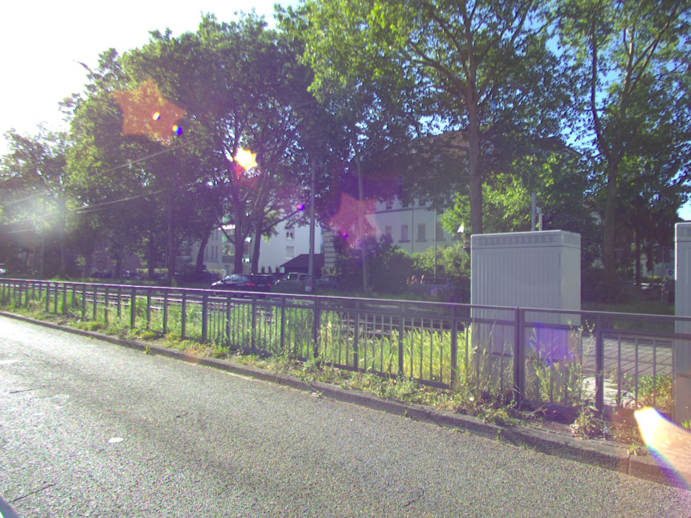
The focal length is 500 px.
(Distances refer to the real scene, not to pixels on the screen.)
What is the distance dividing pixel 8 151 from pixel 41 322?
60744 millimetres

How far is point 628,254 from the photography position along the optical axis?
40001 millimetres

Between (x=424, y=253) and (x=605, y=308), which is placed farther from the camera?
(x=424, y=253)

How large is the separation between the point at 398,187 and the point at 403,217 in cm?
1343

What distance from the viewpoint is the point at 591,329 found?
13.0ft

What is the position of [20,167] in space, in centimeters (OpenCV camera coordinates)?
(-3892, -1075, 6394)

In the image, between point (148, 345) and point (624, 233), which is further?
point (624, 233)

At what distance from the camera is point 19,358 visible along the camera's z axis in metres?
8.55

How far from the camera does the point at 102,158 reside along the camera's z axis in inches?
1353

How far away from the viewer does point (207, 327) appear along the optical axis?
10105 mm

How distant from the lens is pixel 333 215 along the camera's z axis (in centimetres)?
3908

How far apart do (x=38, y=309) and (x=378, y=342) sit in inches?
393

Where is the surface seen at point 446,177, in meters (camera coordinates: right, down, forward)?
(5.25, -4.05, 25.18)

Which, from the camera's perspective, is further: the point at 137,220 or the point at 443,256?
the point at 137,220

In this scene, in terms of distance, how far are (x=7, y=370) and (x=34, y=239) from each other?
88.3 m

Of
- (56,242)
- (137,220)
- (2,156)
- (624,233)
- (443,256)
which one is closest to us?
(624,233)

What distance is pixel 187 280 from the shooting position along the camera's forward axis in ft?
164

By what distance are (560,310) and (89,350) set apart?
8155 millimetres

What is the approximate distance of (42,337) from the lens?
11.2m

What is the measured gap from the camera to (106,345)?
9.81m

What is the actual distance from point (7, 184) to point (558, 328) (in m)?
70.1

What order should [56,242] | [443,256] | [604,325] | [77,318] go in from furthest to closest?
[56,242] > [443,256] > [77,318] > [604,325]

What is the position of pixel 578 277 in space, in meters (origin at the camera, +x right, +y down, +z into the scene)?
(2.28, 0.17, 4.68)
